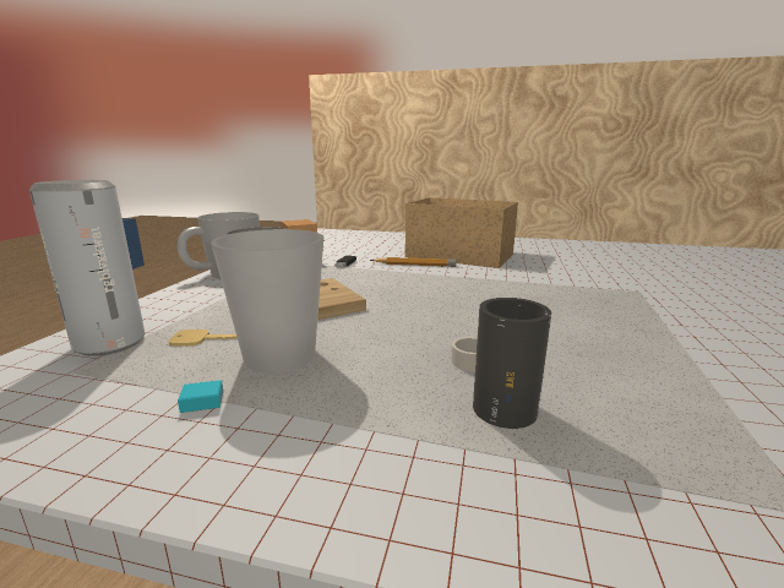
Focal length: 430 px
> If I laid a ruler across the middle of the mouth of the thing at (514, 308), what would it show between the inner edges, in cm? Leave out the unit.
3.4
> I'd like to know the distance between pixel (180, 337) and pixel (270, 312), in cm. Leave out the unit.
12.6
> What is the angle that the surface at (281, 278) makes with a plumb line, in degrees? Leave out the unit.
7
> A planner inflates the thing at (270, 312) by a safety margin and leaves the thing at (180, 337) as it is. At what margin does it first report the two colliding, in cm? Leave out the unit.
2.8
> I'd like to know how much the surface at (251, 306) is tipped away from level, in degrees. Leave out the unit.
83
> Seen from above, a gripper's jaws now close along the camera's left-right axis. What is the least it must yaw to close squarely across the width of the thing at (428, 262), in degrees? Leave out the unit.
83
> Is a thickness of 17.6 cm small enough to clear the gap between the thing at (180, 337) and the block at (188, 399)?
Nope
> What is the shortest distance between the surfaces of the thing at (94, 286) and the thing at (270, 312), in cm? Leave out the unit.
8.5
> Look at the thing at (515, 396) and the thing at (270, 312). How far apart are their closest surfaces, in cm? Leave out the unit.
12.1
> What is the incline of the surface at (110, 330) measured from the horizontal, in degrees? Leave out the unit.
90
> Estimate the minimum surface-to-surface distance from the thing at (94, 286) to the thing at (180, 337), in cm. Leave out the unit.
2.3
